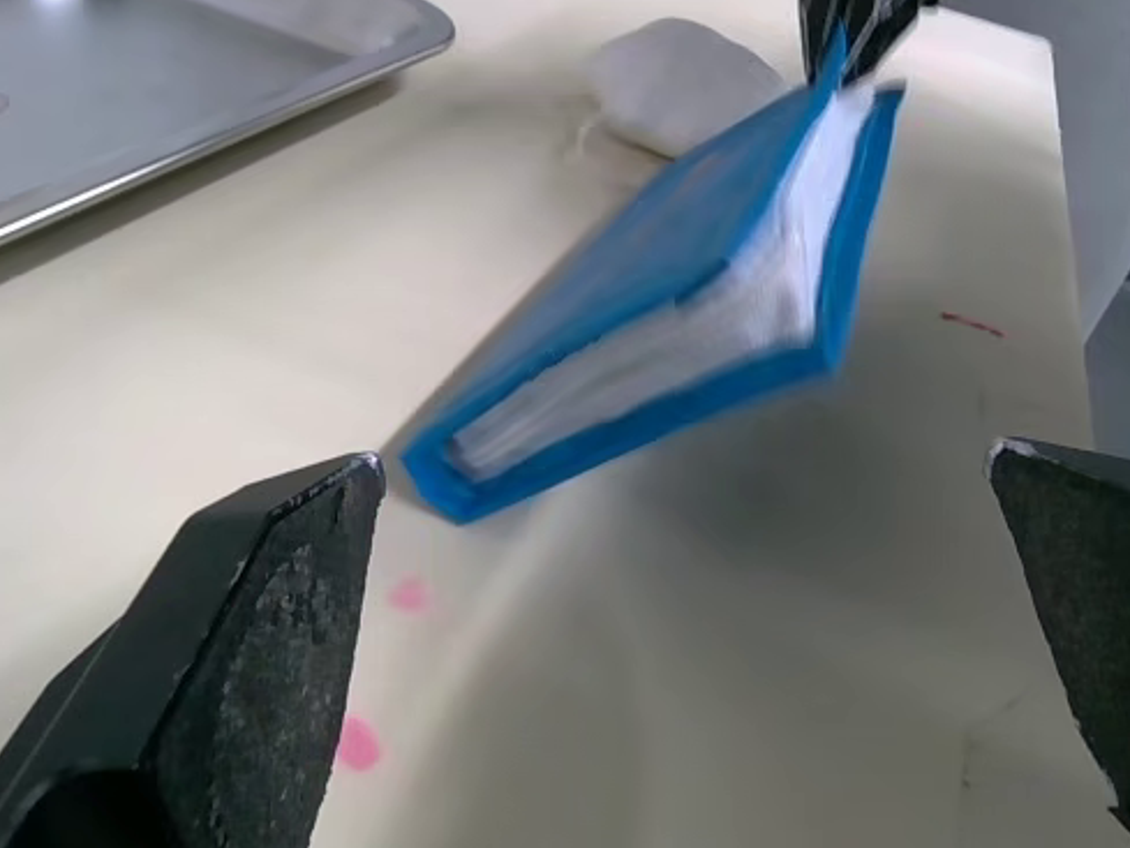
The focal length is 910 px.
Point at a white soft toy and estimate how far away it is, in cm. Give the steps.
Position in the image: (682, 75)
Endpoints: (602, 123), (736, 44)
Span in pixels = sqrt((736 - 602)**2 + (123 - 44)**2) = 156 px
Real span ~ 6.1 cm
Distance from the camera = focal length * real span / span in pixels = 910 * 6.1 / 156 = 35.6 cm
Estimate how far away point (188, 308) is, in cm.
21.4
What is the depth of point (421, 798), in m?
0.134
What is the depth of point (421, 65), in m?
0.372
